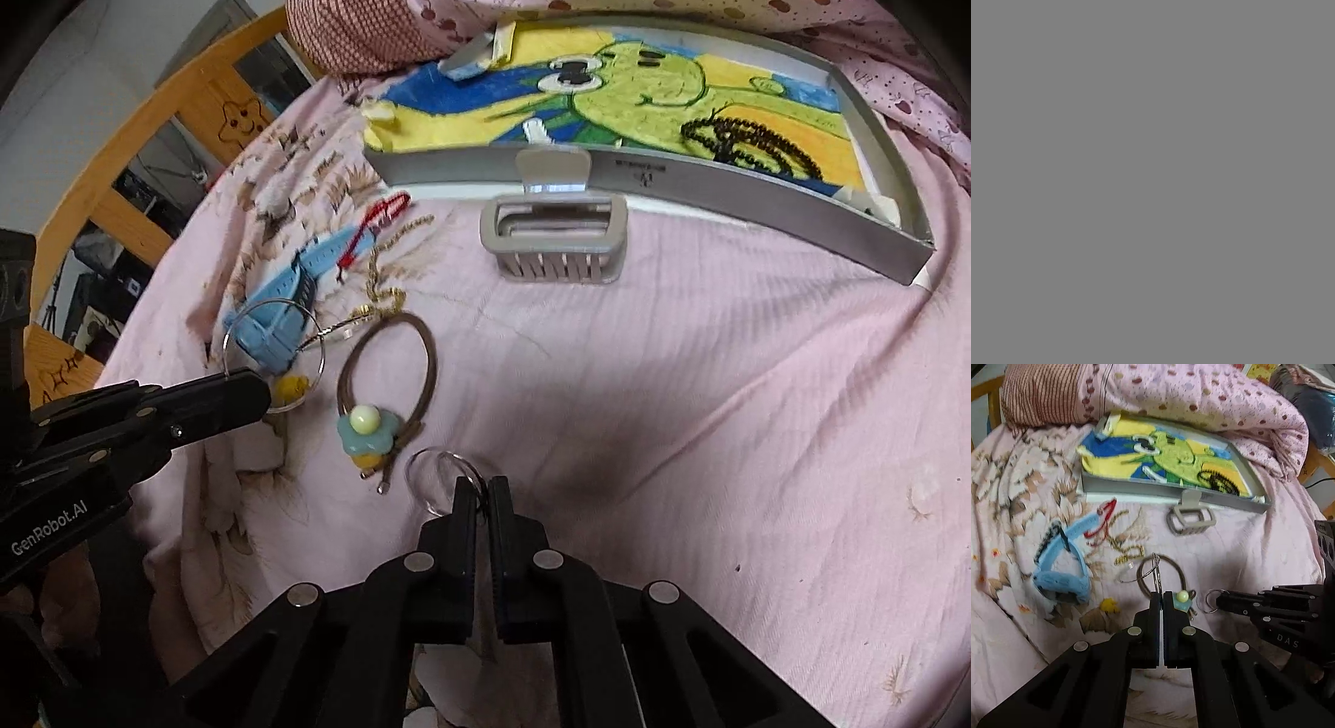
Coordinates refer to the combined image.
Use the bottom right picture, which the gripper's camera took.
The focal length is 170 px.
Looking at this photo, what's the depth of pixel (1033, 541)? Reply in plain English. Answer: That's 16.6 centimeters.
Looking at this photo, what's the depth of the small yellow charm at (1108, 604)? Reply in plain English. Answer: That's 15.6 centimeters.
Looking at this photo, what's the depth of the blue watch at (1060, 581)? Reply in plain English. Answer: That's 12.7 centimeters.
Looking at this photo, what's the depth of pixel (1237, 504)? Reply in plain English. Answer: That's 27.4 centimeters.
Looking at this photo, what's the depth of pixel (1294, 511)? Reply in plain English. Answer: That's 34.5 centimeters.
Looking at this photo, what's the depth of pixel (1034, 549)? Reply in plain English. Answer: That's 16.3 centimeters.
